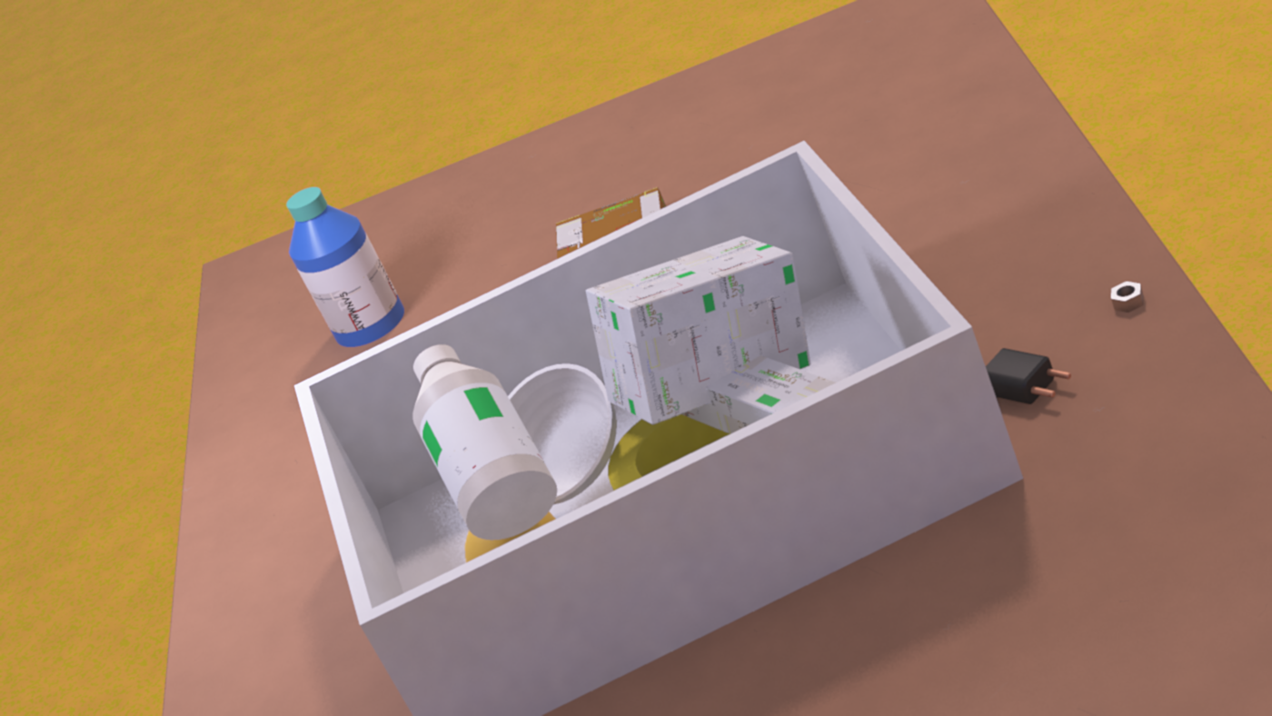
[request] how far away is the spot at (840, 328) from the bottle at (480, 447)
Answer in feet. A rough figure will do. Reply in plain English.
[reply] approx 1 foot
[request] how far away is the nut at (1127, 296) from the spot at (243, 488)
Answer in feet. A rough figure will do. Reply in plain English.
[reply] approx 2 feet
[request] how far away is the spot at (837, 206) from the spot at (696, 606)
Answer in feet. A rough figure will do. Reply in plain English.
[reply] approx 1 foot
[request] Distance of the bottle at (480, 447) from the lens (feet)? A rough figure will do. Reply in plain English.
[reply] Roughly 4 feet from the viewpoint.
[request] Range to the nut at (1127, 296) (feet)? A rough figure will do. Reply in plain English.
[reply] About 5 feet from the camera.
[request] How far away does the bowl at (568, 424) sit from the point where this was shot (feet)? A rough figure will do. Reply in plain English.
[reply] Its depth is about 5 feet.
[request] distance from camera to the spot at (243, 488) (feet)? A rough figure will do. Reply in plain English.
[reply] Roughly 5 feet.
